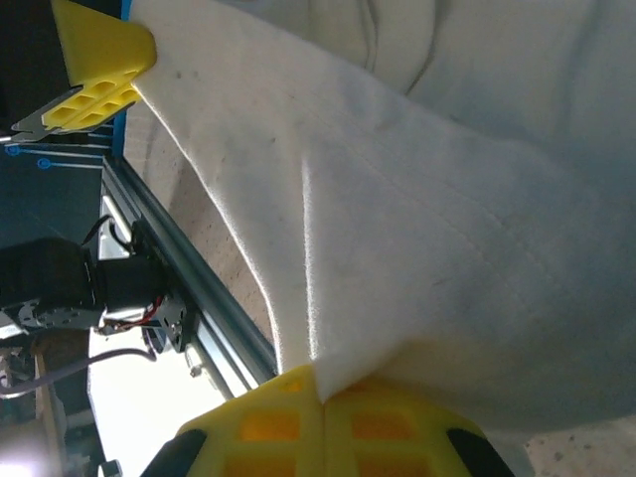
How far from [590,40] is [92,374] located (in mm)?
1004

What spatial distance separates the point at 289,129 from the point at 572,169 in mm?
103

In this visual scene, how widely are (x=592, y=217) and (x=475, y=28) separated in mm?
95

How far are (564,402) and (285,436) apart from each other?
0.104m

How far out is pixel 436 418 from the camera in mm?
66

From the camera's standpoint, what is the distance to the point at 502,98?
0.509ft

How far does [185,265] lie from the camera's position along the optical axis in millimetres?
416

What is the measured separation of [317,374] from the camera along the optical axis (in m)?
0.085

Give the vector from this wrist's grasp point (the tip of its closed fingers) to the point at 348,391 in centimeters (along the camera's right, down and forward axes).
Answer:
(0.4, -0.5, -1.5)

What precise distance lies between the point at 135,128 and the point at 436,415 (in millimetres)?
560

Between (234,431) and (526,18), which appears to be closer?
(234,431)

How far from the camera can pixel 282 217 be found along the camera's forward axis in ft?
0.519

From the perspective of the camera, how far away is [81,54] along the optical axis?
0.532 feet

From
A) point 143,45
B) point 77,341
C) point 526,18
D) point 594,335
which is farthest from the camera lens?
point 77,341

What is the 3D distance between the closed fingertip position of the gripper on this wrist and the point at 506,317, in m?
0.058

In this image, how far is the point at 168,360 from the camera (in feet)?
1.546

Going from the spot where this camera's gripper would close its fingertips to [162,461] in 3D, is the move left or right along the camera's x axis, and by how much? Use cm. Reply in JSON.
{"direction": "left", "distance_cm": 2.4}

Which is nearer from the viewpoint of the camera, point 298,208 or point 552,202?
point 552,202

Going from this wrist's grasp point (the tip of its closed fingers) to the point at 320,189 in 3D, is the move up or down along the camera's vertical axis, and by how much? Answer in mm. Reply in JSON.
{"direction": "up", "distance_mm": 54}

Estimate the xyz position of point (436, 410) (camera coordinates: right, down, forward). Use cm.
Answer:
(2.1, 3.0, 6.9)

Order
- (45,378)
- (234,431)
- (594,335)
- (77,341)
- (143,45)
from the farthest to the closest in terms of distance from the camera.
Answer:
(77,341) > (45,378) > (143,45) > (594,335) > (234,431)

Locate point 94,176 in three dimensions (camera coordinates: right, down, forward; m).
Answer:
(-0.390, -0.115, 0.670)

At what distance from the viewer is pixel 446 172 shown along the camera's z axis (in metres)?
0.130

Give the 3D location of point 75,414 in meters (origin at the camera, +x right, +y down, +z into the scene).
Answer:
(-1.154, 0.814, 1.816)

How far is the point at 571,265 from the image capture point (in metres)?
0.119
